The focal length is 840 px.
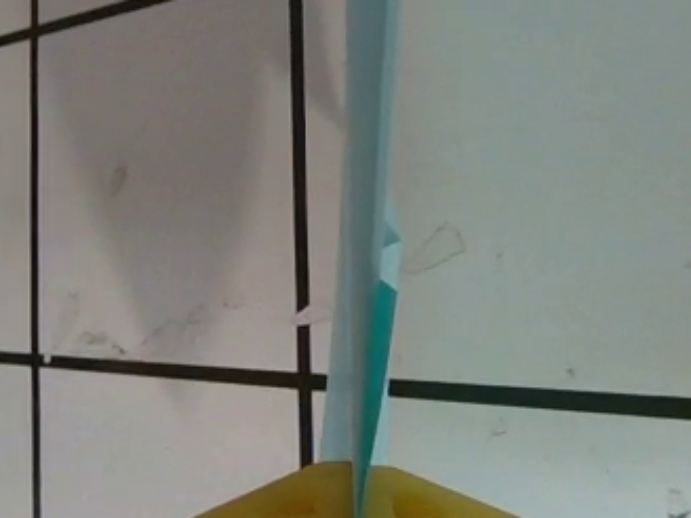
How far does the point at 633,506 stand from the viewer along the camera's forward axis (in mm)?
156

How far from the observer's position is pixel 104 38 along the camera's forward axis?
0.23 m

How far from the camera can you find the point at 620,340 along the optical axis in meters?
0.16

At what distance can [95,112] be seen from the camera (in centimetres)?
23.5

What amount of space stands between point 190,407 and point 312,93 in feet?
0.28

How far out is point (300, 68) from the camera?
19.5 cm

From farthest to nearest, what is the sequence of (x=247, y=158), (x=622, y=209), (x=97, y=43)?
1. (x=97, y=43)
2. (x=247, y=158)
3. (x=622, y=209)

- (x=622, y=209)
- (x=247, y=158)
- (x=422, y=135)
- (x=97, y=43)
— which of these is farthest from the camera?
(x=97, y=43)

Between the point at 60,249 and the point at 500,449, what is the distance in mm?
142

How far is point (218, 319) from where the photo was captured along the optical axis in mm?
210

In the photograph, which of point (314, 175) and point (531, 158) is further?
point (314, 175)

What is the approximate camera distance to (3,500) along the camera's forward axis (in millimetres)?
259

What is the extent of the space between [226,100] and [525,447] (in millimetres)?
109

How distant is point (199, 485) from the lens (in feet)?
0.70

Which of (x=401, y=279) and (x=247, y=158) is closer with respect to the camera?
(x=401, y=279)

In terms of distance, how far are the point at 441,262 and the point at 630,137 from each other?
46mm

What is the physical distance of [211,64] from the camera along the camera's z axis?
21.0 cm

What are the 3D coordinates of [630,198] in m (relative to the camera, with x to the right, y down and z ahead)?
(0.053, -0.011, 0.154)

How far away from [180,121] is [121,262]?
0.142ft

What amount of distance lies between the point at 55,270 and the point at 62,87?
0.05m

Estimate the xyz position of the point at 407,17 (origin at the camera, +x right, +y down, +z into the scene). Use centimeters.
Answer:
(1.4, -5.3, 17.9)

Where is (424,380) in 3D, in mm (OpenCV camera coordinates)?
(17, 25, 179)

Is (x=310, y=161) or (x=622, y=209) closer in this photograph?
(x=622, y=209)
